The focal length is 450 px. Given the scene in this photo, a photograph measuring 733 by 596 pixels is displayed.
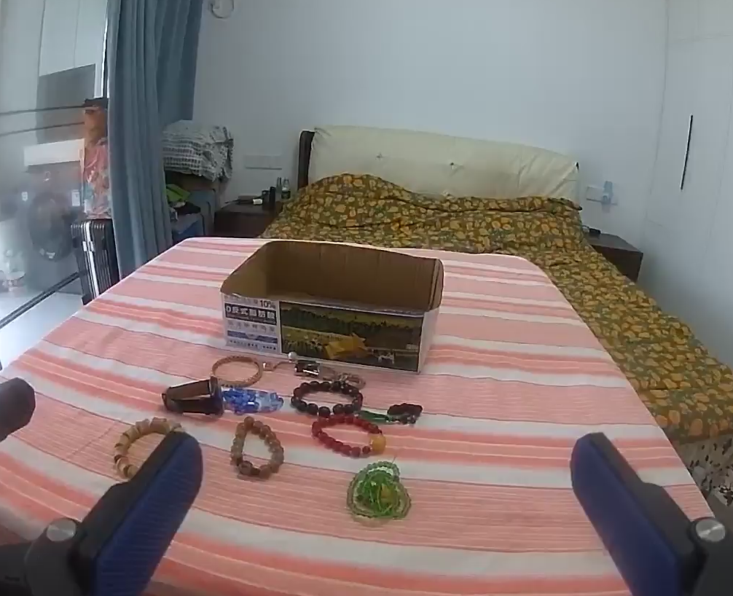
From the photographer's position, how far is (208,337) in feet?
2.042

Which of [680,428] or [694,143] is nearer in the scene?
[680,428]

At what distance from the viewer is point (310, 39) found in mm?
2475

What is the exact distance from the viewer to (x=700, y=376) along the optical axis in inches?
42.33

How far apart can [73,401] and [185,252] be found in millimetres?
570

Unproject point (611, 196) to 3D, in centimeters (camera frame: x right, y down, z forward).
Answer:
(166.9, -70.2, 267.6)

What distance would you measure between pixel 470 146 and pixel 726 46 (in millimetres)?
1752

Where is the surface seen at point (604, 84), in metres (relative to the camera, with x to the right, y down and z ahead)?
(1.551, -1.419, 2.400)

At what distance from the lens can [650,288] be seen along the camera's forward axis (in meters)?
2.575

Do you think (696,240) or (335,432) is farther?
(696,240)

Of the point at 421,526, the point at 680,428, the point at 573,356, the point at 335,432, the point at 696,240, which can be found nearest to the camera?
the point at 421,526

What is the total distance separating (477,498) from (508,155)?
2508 mm

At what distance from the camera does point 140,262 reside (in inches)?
79.24

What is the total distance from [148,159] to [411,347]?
6.406 feet

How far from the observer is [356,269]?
739 mm

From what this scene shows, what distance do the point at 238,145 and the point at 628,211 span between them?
2.715 m

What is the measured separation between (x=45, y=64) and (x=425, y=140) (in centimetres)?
264.9

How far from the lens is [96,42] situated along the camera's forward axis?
82.31 inches

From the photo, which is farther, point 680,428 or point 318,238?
point 318,238

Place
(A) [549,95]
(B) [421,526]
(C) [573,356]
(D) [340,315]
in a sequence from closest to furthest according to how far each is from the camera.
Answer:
(B) [421,526]
(D) [340,315]
(C) [573,356]
(A) [549,95]

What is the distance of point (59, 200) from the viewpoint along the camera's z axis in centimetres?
220.1

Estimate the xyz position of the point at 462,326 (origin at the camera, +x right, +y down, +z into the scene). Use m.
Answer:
(0.151, 0.046, 0.697)

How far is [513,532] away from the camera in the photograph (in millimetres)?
331
